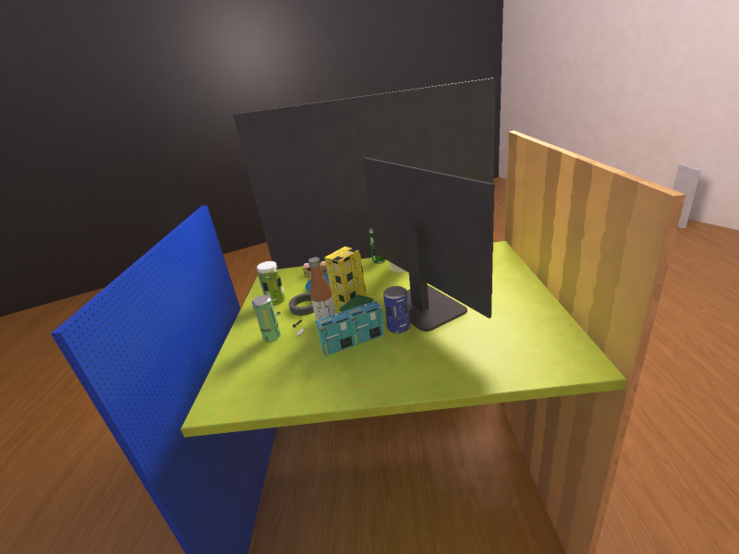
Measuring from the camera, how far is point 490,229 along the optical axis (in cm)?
84.8

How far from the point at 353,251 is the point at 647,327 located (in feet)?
2.54

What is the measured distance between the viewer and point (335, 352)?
3.502 ft

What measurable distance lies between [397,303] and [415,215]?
0.25 meters

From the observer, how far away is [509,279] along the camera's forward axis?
129.7cm

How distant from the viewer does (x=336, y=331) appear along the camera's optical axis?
3.421 ft

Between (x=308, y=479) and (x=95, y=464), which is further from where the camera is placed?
(x=95, y=464)

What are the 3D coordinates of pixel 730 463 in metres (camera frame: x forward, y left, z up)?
(1.537, -1.411, -0.728)

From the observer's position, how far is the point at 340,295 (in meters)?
1.25

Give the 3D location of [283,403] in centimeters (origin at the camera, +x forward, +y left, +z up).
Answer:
(92.5, 20.3, -29.7)

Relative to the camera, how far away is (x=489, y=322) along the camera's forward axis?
1.10 meters

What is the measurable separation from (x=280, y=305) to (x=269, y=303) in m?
0.24

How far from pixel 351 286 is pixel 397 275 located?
23.9 cm

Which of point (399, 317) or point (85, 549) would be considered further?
point (85, 549)

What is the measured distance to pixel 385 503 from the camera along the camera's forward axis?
5.138ft

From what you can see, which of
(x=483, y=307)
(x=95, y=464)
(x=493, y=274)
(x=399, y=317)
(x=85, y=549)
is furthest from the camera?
(x=95, y=464)

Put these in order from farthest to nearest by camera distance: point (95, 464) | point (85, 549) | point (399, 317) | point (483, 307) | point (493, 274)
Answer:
point (95, 464) > point (85, 549) > point (493, 274) > point (399, 317) > point (483, 307)

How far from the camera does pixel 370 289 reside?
4.440 feet

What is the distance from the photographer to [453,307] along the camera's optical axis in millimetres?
1171

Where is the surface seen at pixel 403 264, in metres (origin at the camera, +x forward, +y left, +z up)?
(1.232, -0.106, 0.039)

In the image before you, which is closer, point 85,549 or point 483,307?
point 483,307

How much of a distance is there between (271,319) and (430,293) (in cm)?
50.1

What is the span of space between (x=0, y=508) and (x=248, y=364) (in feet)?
5.59
